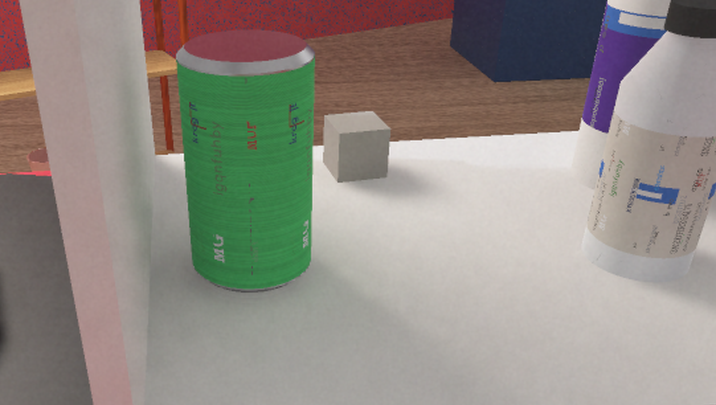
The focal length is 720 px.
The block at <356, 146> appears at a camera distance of 19.2 in.
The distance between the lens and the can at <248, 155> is 13.1 in.
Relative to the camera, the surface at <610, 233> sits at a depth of 15.8 in.
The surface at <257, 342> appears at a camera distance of 13.2 in.
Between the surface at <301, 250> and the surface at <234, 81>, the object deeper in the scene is the surface at <301, 250>.
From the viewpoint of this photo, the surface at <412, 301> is 14.7 in away.
